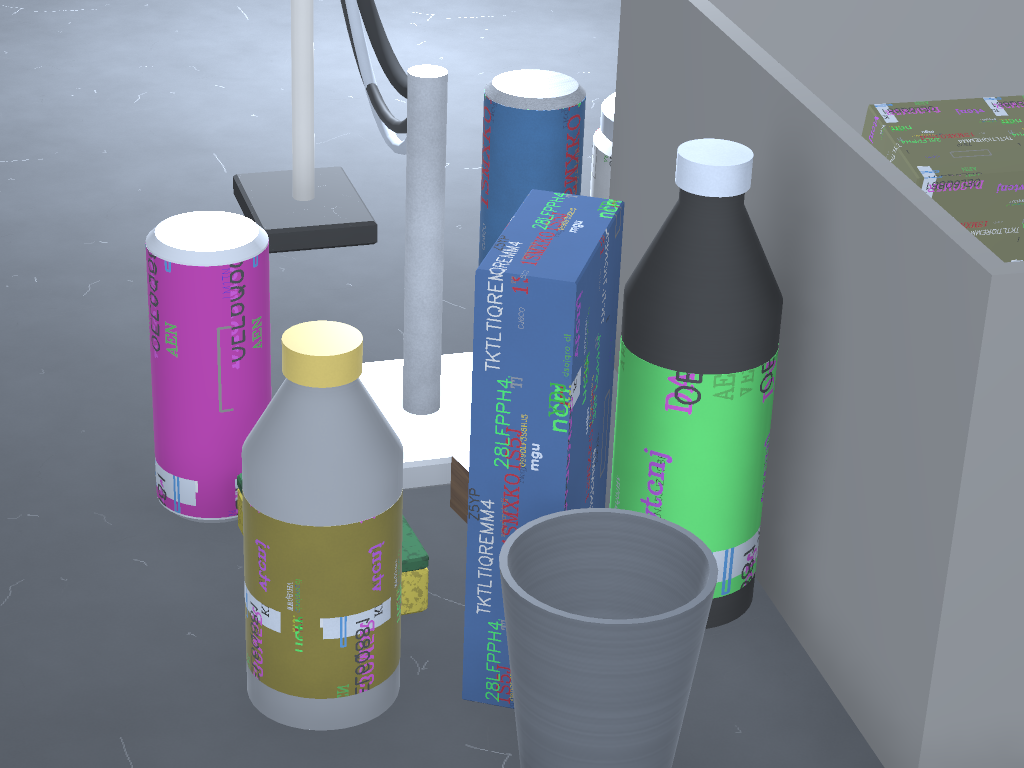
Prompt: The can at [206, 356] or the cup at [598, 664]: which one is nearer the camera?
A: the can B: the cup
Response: B: the cup

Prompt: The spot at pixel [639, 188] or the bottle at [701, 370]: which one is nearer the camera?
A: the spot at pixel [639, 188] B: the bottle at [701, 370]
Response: B: the bottle at [701, 370]

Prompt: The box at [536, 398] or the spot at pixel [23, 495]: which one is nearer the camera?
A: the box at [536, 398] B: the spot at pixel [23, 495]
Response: A: the box at [536, 398]

